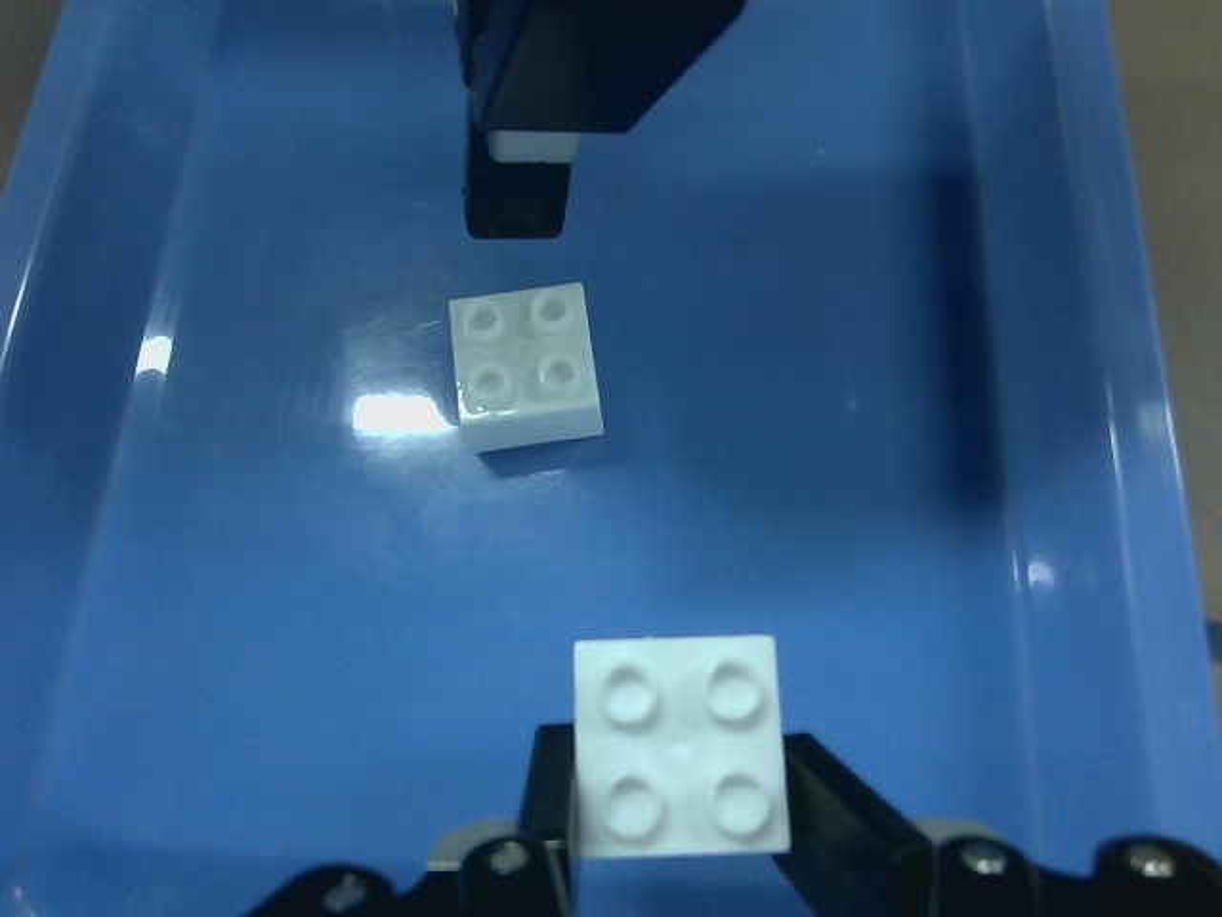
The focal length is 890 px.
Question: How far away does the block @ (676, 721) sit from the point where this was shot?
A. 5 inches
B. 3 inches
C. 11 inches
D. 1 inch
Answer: A

